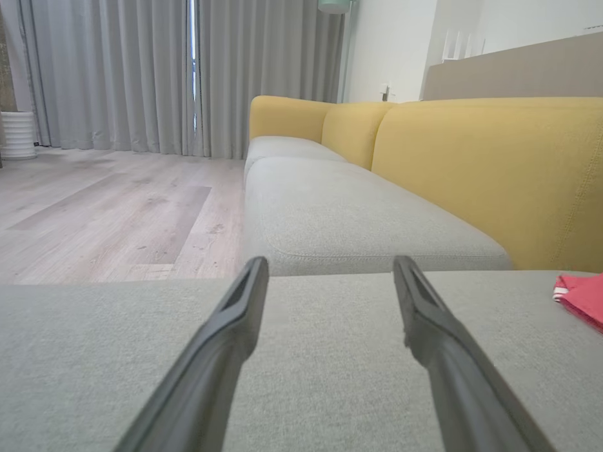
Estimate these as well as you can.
- nearer the camera? the surface at (251, 416) or the surface at (100, 356)
- The surface at (251, 416) is nearer.
- How far away from the viewer does the surface at (231, 82) sit?
- Somewhere near 329 cm.
- The surface at (182, 104) vs the surface at (478, 225), which is nearer the lens?
- The surface at (478, 225) is nearer.
